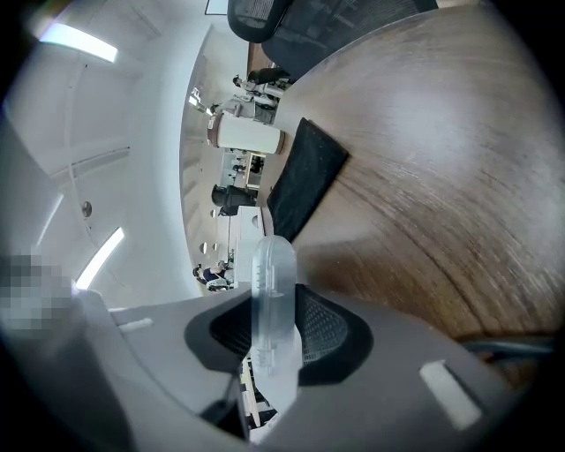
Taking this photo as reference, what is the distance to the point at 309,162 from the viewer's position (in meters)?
0.173

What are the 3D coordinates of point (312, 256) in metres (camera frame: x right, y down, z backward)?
(0.036, 0.041, -0.156)

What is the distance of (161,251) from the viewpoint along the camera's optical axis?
2959 mm

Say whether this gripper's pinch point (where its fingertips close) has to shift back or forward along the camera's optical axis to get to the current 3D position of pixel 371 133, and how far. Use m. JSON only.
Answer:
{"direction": "back", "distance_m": 0.022}

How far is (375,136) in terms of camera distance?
0.265 feet

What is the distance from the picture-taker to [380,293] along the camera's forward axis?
0.068 m

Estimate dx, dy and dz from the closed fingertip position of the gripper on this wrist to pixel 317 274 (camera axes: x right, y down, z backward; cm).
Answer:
(4.6, 0.5, -3.7)

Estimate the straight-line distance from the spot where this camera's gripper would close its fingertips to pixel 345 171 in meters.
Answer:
0.121

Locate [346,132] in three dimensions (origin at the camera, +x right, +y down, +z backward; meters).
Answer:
(0.064, -0.091, -0.112)

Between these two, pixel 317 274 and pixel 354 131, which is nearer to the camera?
pixel 354 131

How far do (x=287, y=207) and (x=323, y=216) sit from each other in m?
0.105

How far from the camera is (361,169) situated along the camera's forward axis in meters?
0.096

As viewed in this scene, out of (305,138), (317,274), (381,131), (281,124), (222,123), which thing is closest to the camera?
(381,131)

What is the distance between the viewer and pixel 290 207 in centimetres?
22.8

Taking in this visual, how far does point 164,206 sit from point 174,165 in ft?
3.225

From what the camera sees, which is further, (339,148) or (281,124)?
(281,124)

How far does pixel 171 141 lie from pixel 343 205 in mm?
3105

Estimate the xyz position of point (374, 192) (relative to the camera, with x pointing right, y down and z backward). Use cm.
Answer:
(6.7, -2.2, -8.5)

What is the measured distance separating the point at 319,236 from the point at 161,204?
11.658 feet

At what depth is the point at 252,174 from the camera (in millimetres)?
3768

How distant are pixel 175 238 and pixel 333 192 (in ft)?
13.141

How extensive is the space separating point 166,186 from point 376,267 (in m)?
3.386

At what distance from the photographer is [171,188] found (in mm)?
2274

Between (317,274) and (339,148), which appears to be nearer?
(339,148)

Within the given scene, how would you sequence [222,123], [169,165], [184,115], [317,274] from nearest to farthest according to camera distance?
[317,274] → [222,123] → [184,115] → [169,165]

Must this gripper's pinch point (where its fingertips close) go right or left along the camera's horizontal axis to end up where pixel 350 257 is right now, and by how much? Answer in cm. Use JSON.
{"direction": "right", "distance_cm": 6.3}

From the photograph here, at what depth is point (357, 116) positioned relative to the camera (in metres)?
0.096
